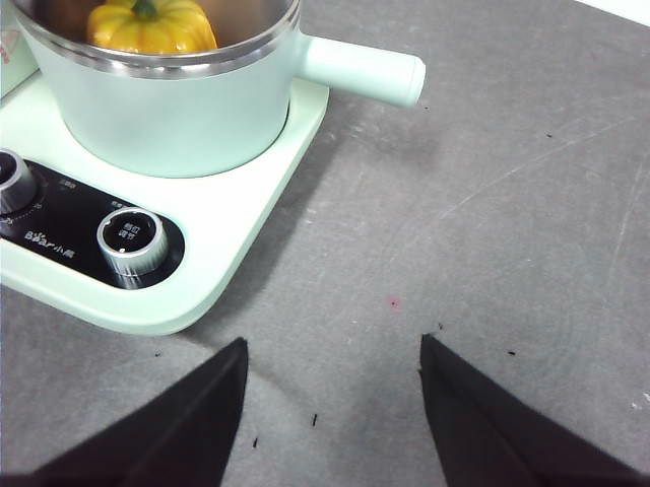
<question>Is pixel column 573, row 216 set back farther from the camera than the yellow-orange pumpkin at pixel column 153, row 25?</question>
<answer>Yes</answer>
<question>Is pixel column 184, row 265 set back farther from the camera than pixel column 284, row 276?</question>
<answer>No</answer>
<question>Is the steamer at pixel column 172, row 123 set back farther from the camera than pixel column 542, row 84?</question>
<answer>No</answer>
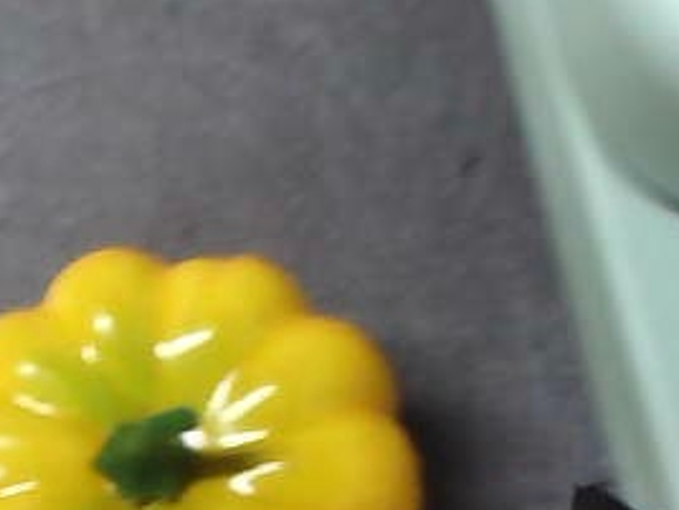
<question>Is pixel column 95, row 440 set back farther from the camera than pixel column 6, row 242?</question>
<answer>No</answer>
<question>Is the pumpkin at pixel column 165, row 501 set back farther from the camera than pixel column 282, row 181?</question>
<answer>No</answer>
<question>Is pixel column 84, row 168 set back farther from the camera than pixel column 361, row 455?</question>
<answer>Yes</answer>
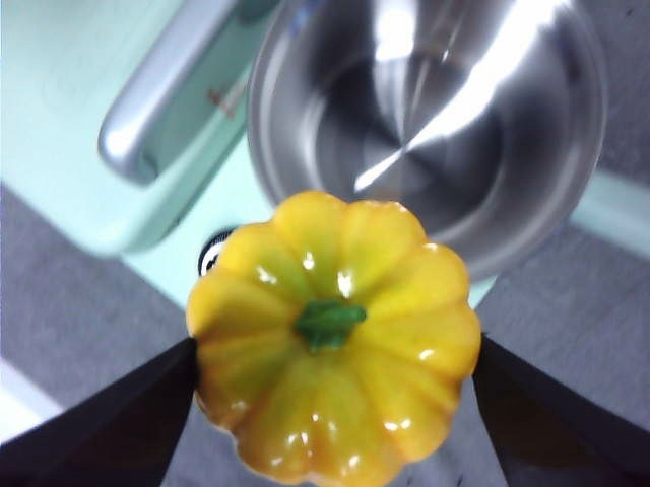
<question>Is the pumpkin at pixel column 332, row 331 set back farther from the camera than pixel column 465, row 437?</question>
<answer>No</answer>
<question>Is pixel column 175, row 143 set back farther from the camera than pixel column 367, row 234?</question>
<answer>Yes</answer>
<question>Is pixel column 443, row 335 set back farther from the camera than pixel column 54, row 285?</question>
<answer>No</answer>
